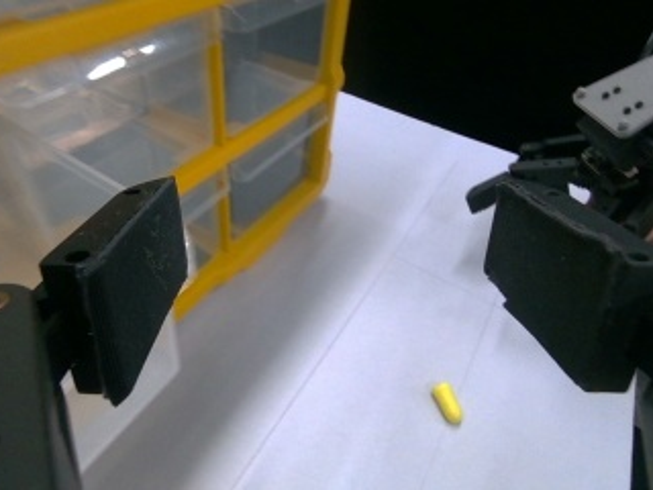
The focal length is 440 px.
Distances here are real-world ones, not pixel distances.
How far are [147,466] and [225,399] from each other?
2.26 inches

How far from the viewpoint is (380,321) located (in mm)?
343

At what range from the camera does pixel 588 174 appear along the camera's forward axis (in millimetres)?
339

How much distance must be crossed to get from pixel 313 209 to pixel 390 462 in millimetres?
236

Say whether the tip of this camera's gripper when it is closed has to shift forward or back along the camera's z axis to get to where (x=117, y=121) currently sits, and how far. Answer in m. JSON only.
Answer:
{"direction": "forward", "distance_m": 0.096}

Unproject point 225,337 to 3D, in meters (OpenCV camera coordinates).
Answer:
(-0.072, 0.066, 0.312)

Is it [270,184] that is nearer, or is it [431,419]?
[431,419]

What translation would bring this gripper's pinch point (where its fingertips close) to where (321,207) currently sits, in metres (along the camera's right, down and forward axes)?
(-0.005, -0.032, 0.323)

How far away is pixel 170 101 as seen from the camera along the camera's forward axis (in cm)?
22.8

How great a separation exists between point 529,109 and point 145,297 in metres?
0.991

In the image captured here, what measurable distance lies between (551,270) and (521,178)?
1.016ft

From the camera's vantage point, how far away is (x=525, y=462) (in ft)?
0.917

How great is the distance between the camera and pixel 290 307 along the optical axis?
13.39 inches

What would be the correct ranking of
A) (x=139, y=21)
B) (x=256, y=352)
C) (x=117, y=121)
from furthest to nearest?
(x=256, y=352) > (x=117, y=121) > (x=139, y=21)

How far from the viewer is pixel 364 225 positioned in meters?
0.419

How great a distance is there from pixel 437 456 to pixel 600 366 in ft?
0.722

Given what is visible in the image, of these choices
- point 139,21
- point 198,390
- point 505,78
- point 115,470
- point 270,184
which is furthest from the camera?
point 505,78

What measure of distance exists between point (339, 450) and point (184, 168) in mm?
192

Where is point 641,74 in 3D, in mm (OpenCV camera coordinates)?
(194, -105, 281)

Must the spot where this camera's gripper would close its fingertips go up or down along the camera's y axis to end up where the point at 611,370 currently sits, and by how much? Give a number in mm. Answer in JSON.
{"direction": "down", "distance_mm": 28}

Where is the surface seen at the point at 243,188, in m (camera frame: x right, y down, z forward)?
(-0.061, -0.041, 0.323)

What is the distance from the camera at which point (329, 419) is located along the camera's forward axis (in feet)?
0.922

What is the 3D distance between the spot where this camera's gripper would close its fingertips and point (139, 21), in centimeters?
14.0

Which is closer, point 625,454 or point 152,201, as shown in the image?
point 152,201

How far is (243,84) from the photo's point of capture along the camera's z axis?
0.272 m

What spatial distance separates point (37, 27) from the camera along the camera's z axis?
150 millimetres

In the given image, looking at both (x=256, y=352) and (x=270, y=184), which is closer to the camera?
(x=256, y=352)
